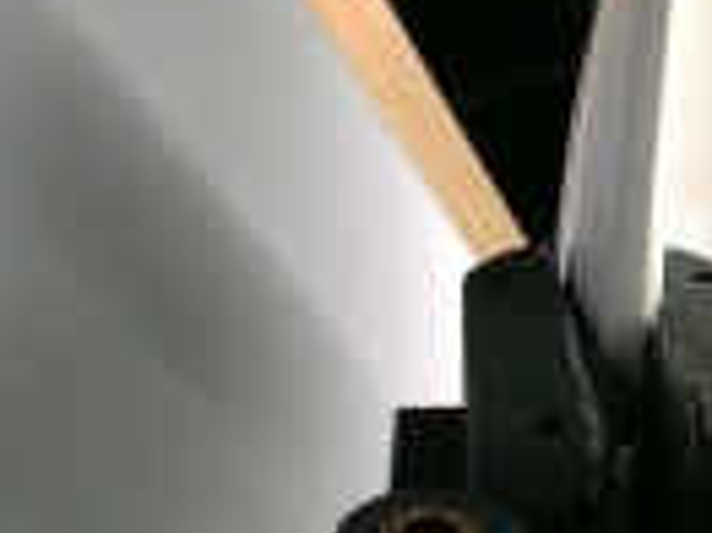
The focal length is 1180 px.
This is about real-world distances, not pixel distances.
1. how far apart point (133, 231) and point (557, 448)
I get 0.153 metres.
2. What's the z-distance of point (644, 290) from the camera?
Estimated at 0.106 metres.
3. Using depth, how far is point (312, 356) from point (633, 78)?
Best guess: 0.180 metres.
